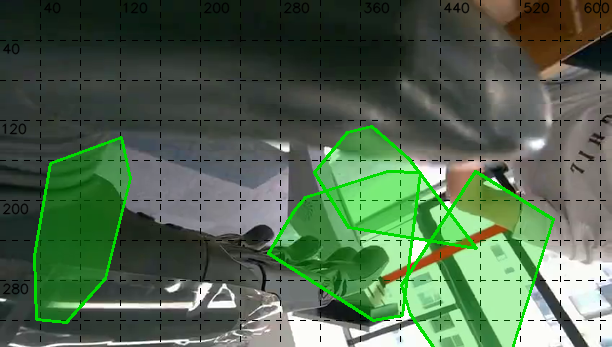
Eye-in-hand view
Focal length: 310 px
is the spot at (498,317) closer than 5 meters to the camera yep
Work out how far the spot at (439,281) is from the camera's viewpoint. It's roughly 3.22 meters from the lens.
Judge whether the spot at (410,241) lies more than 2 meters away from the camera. yep
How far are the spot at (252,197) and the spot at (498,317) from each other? Somewhere around 2.49 meters.
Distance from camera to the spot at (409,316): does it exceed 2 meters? yep
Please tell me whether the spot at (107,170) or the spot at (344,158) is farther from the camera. That would be the spot at (344,158).
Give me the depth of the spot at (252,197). I'd say 2.31 meters.
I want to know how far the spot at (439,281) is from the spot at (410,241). Approximately 0.50 meters.
